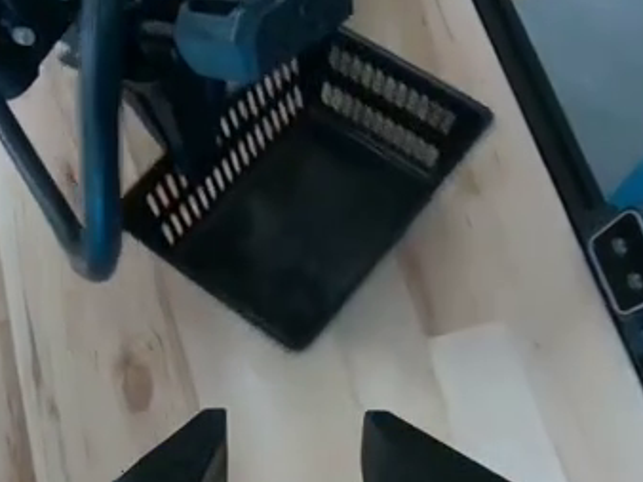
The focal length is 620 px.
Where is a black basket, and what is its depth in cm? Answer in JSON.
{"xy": [349, 134], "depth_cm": 35.7}
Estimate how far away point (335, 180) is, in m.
0.352
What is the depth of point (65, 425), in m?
0.346
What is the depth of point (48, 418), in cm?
34.8
